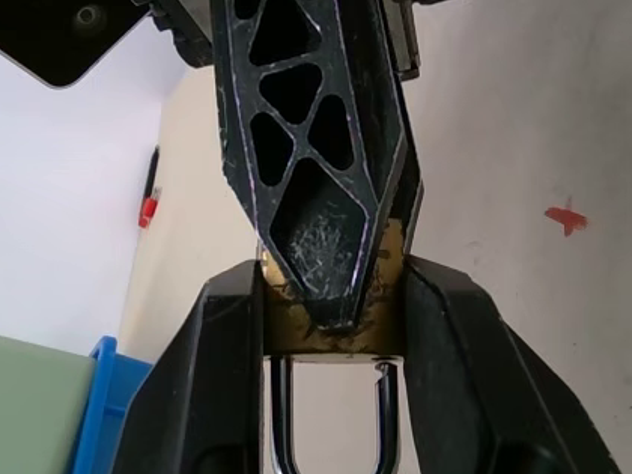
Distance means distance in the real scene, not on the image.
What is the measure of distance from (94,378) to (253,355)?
419 mm

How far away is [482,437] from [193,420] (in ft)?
0.099

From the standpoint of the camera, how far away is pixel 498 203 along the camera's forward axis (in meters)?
0.200

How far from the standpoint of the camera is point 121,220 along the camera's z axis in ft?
2.547

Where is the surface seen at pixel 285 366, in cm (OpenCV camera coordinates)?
(-0.5, 1.9, 8.8)

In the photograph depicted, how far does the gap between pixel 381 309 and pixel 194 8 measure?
0.077 m

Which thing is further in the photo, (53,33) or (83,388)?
(83,388)

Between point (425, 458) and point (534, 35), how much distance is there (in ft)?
0.579

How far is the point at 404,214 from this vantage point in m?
0.096

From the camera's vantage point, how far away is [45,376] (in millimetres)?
437

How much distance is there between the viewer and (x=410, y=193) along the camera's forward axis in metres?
0.097

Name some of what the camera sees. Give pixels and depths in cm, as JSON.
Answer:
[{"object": "brass padlock", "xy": [301, 334], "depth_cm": 8.5}]

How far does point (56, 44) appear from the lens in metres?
0.143

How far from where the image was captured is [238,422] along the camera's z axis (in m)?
0.061

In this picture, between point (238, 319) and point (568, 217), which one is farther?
point (568, 217)

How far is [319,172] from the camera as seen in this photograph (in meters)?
0.088

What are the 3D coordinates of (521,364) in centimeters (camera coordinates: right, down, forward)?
(2.3, 1.5, 6.8)
